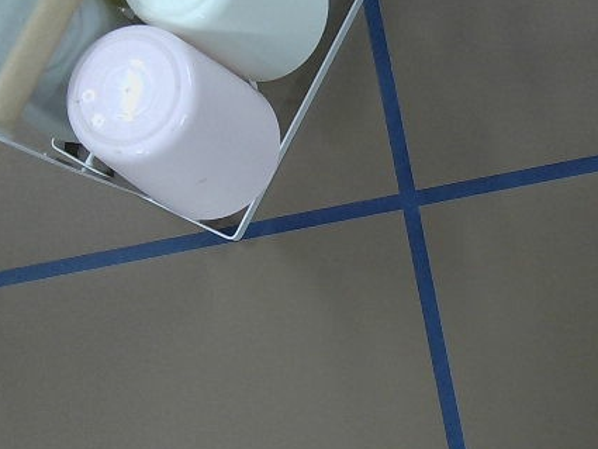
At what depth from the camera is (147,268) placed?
43.0 centimetres

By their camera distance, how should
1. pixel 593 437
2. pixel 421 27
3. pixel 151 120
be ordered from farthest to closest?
pixel 421 27, pixel 593 437, pixel 151 120

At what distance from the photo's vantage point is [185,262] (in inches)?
16.80

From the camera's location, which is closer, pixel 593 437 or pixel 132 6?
pixel 132 6

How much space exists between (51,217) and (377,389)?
23.9 centimetres

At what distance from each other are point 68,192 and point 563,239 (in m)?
0.318

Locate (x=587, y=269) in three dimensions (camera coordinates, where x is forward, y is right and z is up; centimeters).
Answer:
(39.0, 17.8, -2.8)

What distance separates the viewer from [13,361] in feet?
1.435

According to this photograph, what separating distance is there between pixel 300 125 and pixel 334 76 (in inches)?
1.51

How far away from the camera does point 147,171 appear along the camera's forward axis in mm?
272

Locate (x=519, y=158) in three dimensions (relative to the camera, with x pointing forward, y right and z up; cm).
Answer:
(40.2, 13.8, 4.2)

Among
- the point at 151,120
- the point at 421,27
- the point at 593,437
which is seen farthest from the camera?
the point at 421,27

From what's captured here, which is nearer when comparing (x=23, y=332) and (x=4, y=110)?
(x=4, y=110)

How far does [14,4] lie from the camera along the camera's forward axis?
281 millimetres

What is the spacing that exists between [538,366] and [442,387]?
0.197 ft

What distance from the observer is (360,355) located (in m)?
0.406

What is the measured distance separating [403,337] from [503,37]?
20.0 cm

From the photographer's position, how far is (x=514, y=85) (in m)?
0.406

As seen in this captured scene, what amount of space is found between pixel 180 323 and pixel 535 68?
10.89 inches

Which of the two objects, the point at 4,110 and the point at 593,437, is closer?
the point at 4,110

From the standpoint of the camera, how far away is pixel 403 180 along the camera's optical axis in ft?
1.350

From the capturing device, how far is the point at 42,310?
0.437 m

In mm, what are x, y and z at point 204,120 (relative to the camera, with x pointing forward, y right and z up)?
(269, -38, 42)
